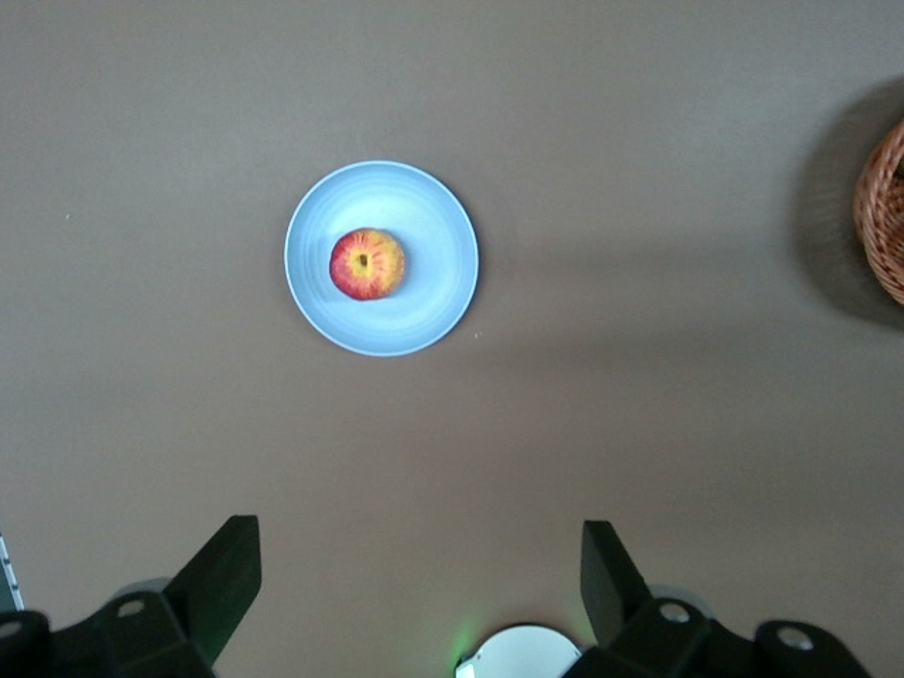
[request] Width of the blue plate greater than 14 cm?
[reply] Yes.
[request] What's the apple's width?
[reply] 7.2 cm.
